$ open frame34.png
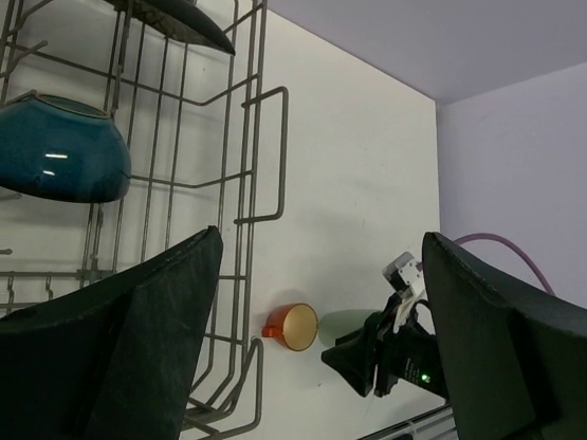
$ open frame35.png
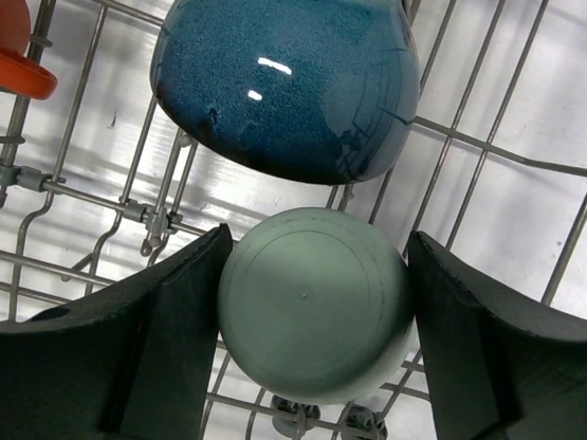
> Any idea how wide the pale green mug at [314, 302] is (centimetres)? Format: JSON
{"value_cm": 5.8}
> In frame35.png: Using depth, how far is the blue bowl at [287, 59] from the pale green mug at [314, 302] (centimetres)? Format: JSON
{"value_cm": 8.1}
